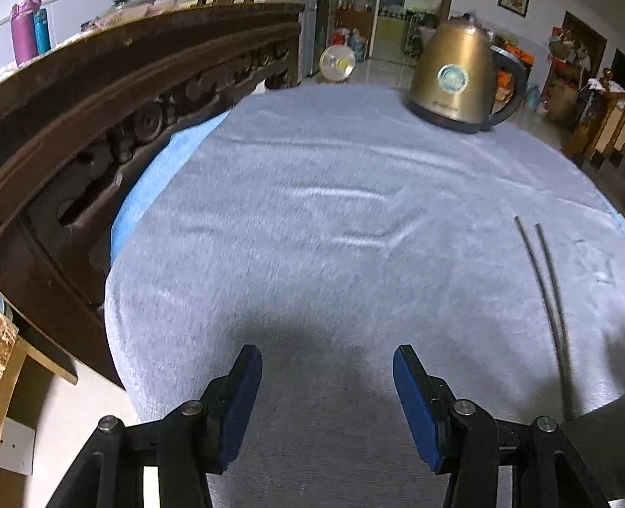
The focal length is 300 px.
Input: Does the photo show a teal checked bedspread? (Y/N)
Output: N
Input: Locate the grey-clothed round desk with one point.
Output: (325,244)
